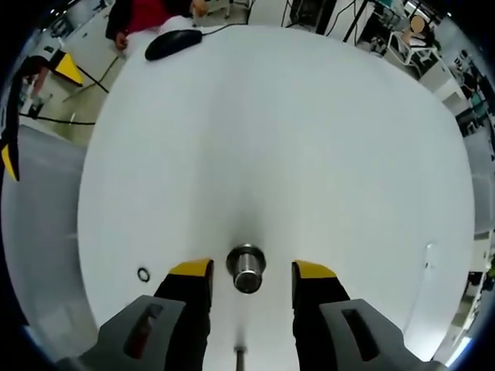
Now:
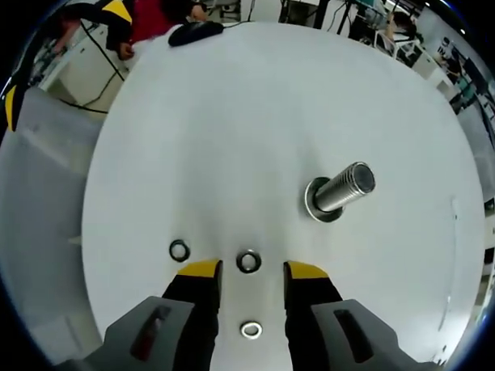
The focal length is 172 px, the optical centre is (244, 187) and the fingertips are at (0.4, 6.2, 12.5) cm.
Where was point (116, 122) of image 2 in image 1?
[100, 138]
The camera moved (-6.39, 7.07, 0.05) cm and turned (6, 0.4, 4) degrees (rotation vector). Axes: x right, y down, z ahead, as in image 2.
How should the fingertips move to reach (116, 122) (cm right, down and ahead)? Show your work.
Match in image 1: (100, 138)
Lens distortion: too large to triangulate
Estimated depth ≈ 17.0 cm
Right of the camera ≈ -17.2 cm
Down from the camera ≈ -8.8 cm
Offset = (right, down, depth) - fingertips = (-17.2, -8.8, 17.0) - (0.4, 6.2, 12.5) = (-17.6, -15.0, 4.5) cm
Would closing now pinch that exact spot? no
